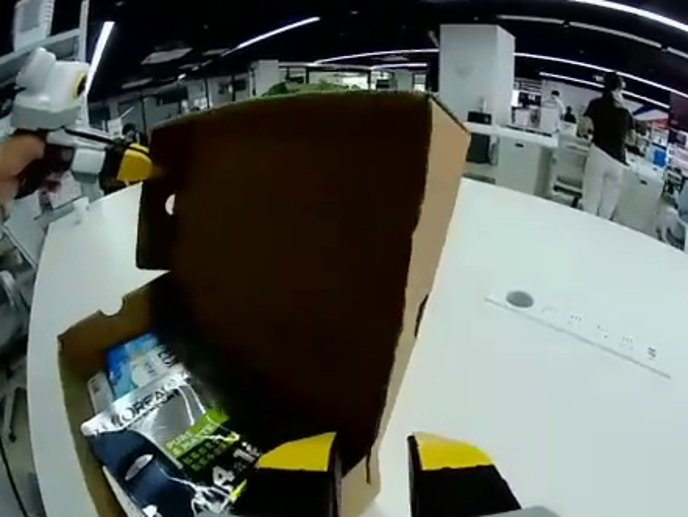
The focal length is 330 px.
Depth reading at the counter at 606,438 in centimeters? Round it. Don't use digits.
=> twenty centimetres
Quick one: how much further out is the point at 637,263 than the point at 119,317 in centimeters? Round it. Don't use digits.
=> nineteen centimetres
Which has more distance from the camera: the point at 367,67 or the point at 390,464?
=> the point at 367,67
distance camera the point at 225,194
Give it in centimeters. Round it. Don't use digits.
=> twenty-four centimetres
